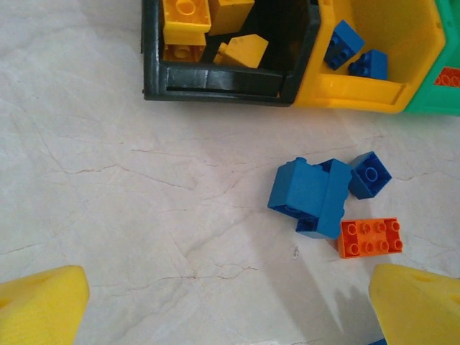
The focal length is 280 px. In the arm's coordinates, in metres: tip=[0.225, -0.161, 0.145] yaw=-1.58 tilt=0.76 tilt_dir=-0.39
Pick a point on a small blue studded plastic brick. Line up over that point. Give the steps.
Small blue studded plastic brick: at (371, 175)
Spot straight below the gripper: (170, 259)
Offset right in the picture ~ 0.177 m
Offset up in the picture ~ 0.071 m
Picture right, in the arm's axes = (cos(yaw), sin(yaw)) = (cos(-1.58), sin(-1.58)) = (-0.009, -1.000)
Picture up, in the arm's axes = (-sin(yaw), cos(yaw)) = (1.000, -0.009)
Move = offset right * picture right + offset up * picture up = 0.177 * (-0.009, -1.000) + 0.071 * (1.000, -0.009) = (0.069, -0.178) m
New position = tip + move = (0.225, -0.161) + (0.069, -0.178) = (0.294, -0.339) m
Length of the move = sqrt(0.069**2 + (-0.178)**2) = 0.191 m
Lined up to begin with (within 0.02 m)? 0.191 >= 0.02, so no
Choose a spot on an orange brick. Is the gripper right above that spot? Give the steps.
Orange brick: at (364, 237)
Spot straight below the gripper: (170, 259)
Offset right in the picture ~ 0.163 m
Offset up in the picture ~ 0.014 m
Picture right, in the arm's axes = (cos(yaw), sin(yaw)) = (cos(-1.58), sin(-1.58)) = (-0.009, -1.000)
Picture up, in the arm's axes = (-sin(yaw), cos(yaw)) = (1.000, -0.009)
Move = offset right * picture right + offset up * picture up = 0.163 * (-0.009, -1.000) + 0.014 * (1.000, -0.009) = (0.013, -0.163) m
New position = tip + move = (0.225, -0.161) + (0.013, -0.163) = (0.238, -0.324) m
Length of the move = sqrt(0.013**2 + (-0.163)**2) = 0.164 m
Lined up (within 0.02 m)? 0.164 >= 0.02, so no
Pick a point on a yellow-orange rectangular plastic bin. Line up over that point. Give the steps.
Yellow-orange rectangular plastic bin: at (399, 28)
Spot straight below the gripper: (170, 259)
Offset right in the picture ~ 0.195 m
Offset up in the picture ~ 0.204 m
Picture right, in the arm's axes = (cos(yaw), sin(yaw)) = (cos(-1.58), sin(-1.58)) = (-0.009, -1.000)
Picture up, in the arm's axes = (-sin(yaw), cos(yaw)) = (1.000, -0.009)
Move = offset right * picture right + offset up * picture up = 0.195 * (-0.009, -1.000) + 0.204 * (1.000, -0.009) = (0.202, -0.197) m
New position = tip + move = (0.225, -0.161) + (0.202, -0.197) = (0.427, -0.358) m
Length of the move = sqrt(0.202**2 + (-0.197)**2) = 0.282 m
Lined up to begin with (within 0.02 m)? 0.282 >= 0.02, so no
